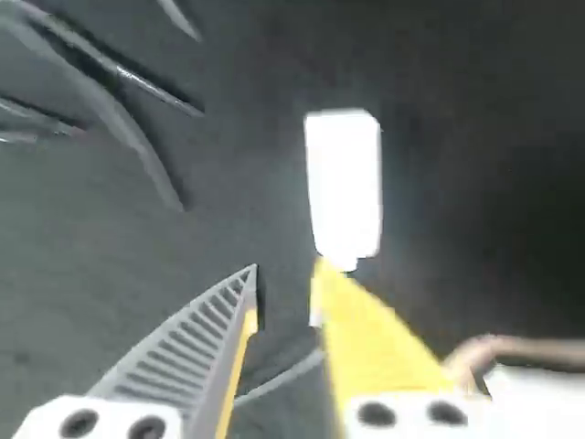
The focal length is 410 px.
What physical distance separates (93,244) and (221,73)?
9.9 cm

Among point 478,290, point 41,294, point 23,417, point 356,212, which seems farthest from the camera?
point 23,417

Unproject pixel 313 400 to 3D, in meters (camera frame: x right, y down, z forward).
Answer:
(0.014, 0.087, 0.195)

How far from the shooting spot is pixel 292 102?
0.525ft

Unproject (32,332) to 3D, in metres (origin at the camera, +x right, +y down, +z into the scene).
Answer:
(-0.129, 0.061, 0.214)

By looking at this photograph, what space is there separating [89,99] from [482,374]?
201 mm

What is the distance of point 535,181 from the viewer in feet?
0.497

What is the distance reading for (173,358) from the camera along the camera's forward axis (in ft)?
0.294

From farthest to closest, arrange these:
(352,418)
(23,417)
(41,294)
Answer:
1. (23,417)
2. (41,294)
3. (352,418)

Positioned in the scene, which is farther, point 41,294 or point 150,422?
point 41,294

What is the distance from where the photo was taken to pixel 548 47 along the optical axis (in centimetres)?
14.0

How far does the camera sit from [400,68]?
5.91 inches

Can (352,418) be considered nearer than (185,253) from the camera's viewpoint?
Yes

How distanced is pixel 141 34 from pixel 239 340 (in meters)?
0.127

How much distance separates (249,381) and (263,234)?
75 millimetres

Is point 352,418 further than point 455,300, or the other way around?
point 455,300

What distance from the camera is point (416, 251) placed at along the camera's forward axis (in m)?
0.166

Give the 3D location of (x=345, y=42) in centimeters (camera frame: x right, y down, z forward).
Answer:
(2.3, -6.2, 15.1)

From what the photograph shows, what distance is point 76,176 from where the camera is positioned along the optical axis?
0.186m

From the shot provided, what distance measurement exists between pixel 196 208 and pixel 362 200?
0.073 m

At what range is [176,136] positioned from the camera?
0.172 meters

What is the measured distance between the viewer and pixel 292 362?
0.191m

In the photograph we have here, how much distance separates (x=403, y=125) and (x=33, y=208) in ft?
0.553
